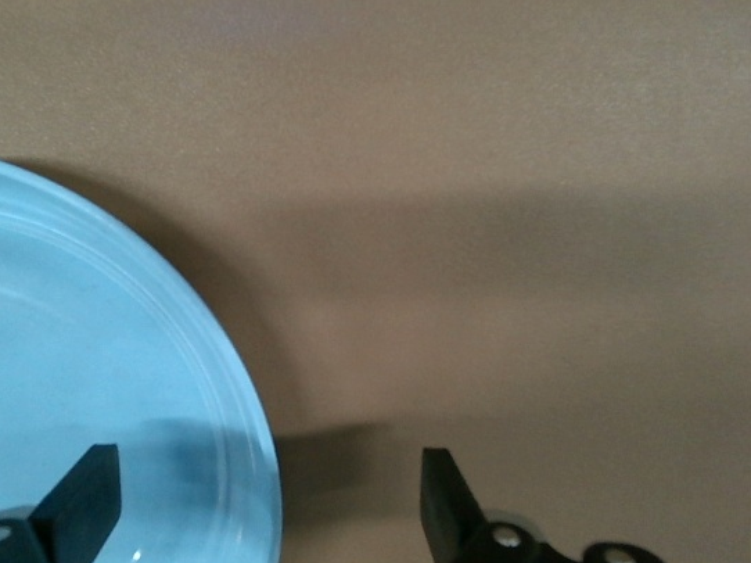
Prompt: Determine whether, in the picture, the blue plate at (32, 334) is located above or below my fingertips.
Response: Above.

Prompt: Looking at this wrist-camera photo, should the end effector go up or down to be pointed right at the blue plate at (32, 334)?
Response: Up.

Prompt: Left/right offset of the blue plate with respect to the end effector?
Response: 73mm to the left.

